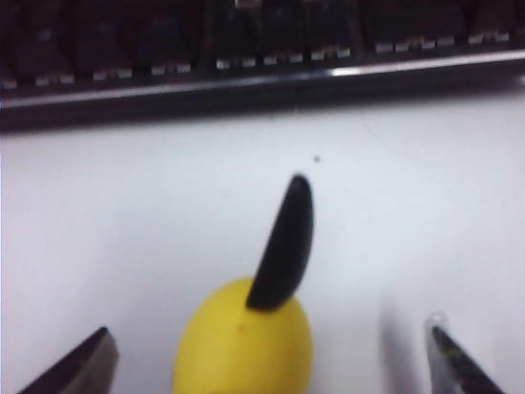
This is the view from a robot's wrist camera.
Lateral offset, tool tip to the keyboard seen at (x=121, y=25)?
left 2.7 inches
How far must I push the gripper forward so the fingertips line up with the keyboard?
4.4 inches
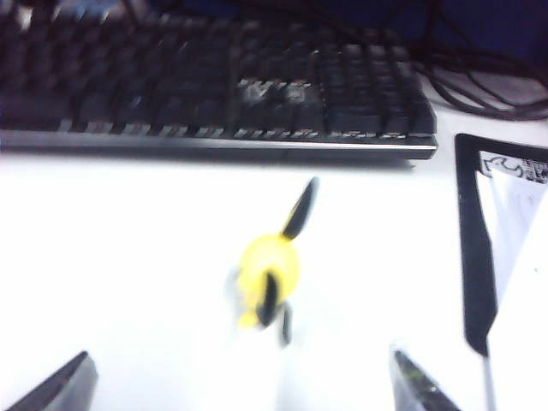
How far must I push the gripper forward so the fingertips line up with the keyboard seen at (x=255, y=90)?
8.7 inches
